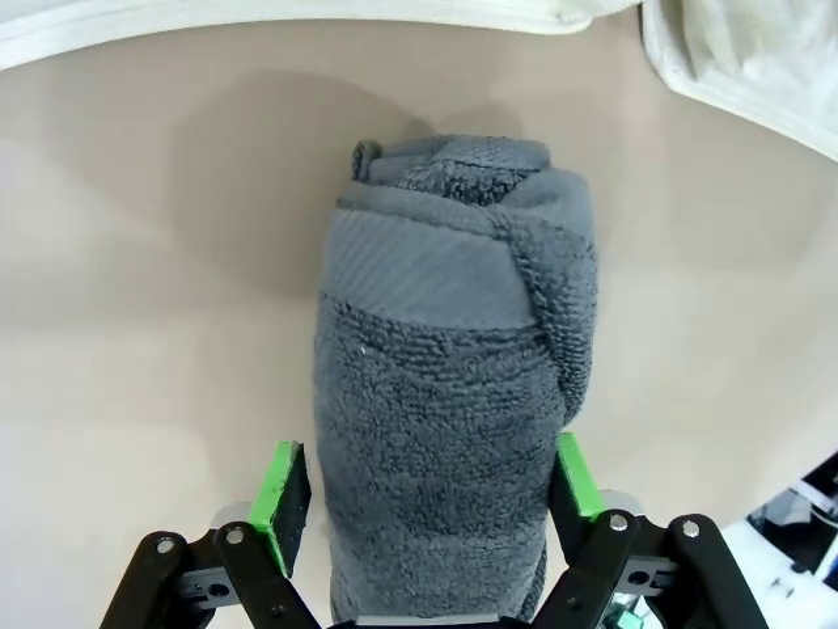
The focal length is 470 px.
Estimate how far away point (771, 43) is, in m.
0.121
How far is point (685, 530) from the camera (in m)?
0.095
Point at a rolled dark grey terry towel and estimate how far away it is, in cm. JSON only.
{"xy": [451, 395], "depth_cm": 11.3}
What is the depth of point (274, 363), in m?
0.166
